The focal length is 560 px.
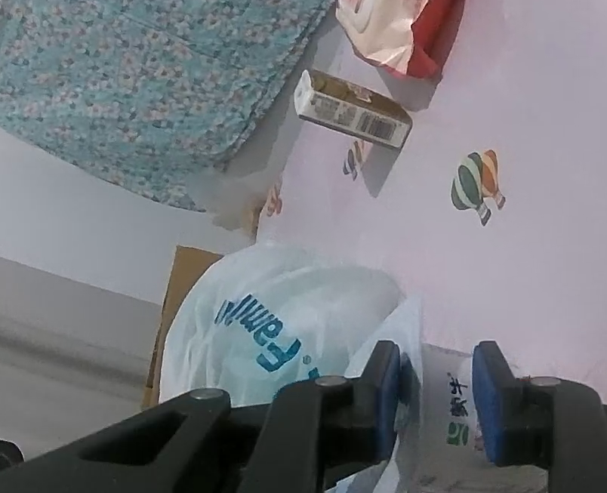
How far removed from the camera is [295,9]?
1723 millimetres

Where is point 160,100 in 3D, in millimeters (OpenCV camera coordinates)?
(-507, -488, 1845)

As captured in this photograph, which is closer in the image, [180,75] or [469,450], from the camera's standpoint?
[469,450]

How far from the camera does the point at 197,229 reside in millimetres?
2106

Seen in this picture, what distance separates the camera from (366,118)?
1.329ft

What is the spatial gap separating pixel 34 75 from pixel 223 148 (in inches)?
29.97

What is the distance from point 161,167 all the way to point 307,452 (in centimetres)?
197.9

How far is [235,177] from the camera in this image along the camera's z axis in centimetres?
201.2

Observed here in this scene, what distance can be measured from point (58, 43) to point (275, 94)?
2.632ft

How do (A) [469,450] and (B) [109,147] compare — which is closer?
(A) [469,450]

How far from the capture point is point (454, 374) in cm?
13.9

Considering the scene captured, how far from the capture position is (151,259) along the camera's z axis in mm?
2087

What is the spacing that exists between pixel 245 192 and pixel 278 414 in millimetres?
1977

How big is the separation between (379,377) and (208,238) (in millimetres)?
2041

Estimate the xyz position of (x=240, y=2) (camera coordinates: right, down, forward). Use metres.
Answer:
(-0.234, -0.782, 1.700)

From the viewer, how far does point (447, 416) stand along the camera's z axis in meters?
0.136

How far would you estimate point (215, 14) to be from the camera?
1.715 meters

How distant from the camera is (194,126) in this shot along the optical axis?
189.8 cm

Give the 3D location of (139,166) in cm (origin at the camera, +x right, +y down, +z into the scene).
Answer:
(-60.2, -28.0, 195.5)

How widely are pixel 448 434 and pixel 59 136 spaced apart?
6.693ft
